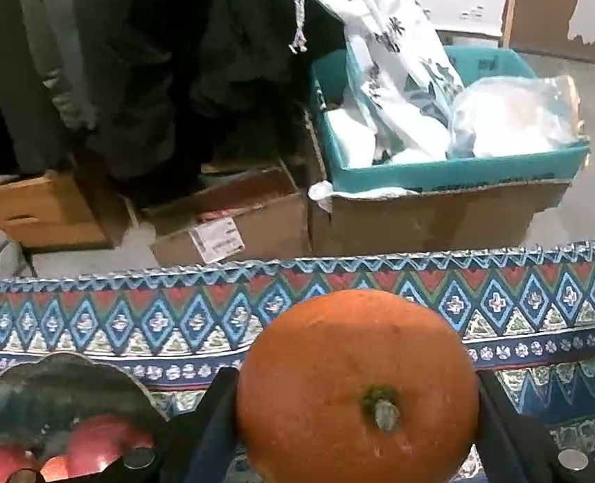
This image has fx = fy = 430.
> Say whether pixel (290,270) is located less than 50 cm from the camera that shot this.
yes
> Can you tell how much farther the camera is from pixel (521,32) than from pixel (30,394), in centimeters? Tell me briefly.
Estimated 105.8 cm.
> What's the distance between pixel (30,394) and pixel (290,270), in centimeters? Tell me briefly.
Roughly 25.6 cm.
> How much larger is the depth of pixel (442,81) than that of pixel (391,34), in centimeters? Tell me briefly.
8.7 cm, approximately.
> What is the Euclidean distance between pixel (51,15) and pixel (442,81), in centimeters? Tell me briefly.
51.2 cm
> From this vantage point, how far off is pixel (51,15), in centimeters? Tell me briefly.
It's 39.6 cm away.
